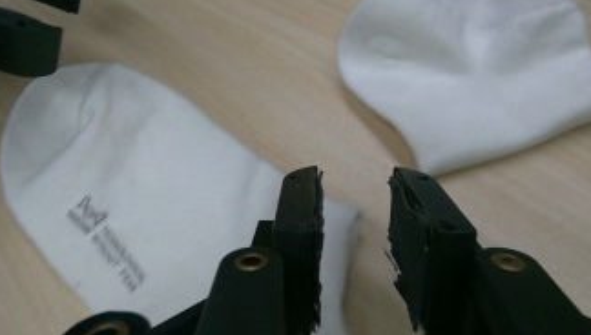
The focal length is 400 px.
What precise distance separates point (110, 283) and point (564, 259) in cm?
15.7

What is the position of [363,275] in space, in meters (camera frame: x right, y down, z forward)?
(0.023, 0.037, 0.132)

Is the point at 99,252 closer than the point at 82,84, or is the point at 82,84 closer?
the point at 99,252

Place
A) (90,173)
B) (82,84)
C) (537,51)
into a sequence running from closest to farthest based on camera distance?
(537,51)
(90,173)
(82,84)

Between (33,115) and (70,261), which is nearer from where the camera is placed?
(70,261)

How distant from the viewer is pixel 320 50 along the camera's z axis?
0.603 ft

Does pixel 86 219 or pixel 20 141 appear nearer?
pixel 86 219

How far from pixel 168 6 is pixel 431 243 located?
7.82 inches

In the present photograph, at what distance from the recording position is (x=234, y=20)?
0.665ft

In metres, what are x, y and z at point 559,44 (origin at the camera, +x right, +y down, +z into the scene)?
(0.100, -0.047, 0.144)

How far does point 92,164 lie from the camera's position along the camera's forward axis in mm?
171

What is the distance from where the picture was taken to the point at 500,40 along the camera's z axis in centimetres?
14.8

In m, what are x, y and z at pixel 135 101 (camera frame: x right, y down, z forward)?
(-0.071, -0.030, 0.183)

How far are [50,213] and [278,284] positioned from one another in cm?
13.8

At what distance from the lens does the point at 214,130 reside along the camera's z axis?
0.168 m

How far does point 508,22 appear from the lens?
147mm

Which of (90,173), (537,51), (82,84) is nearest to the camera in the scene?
(537,51)

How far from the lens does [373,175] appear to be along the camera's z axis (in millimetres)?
149

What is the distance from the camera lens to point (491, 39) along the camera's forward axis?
15.1 centimetres

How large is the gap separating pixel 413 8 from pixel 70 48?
0.172 meters

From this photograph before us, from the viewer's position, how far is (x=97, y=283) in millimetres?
147

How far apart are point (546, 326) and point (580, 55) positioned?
13.3 cm

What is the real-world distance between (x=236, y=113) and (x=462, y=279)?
12.6 cm
